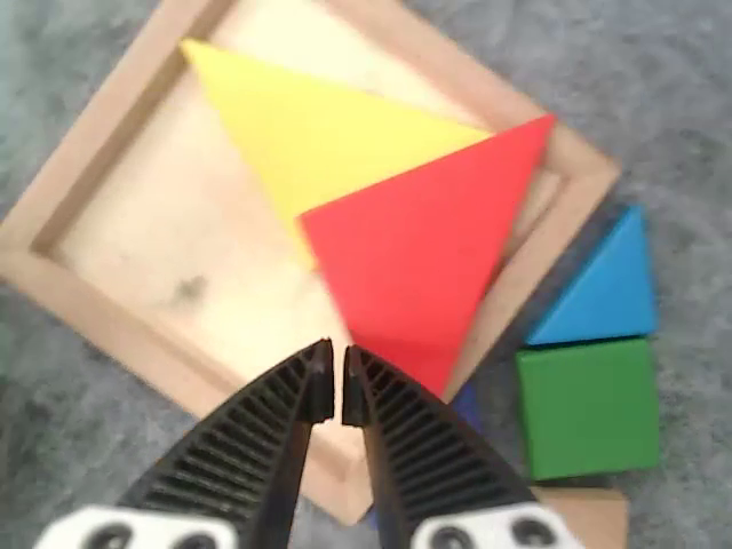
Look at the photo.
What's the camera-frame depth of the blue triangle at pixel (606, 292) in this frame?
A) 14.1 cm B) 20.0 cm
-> A) 14.1 cm
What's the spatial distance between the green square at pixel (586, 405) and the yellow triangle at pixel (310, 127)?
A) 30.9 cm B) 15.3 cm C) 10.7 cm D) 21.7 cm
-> C) 10.7 cm
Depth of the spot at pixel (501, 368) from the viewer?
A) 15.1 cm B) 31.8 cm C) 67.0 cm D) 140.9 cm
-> A) 15.1 cm
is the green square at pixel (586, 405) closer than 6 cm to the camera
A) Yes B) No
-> B) No
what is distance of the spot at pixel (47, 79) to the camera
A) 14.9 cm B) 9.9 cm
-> A) 14.9 cm
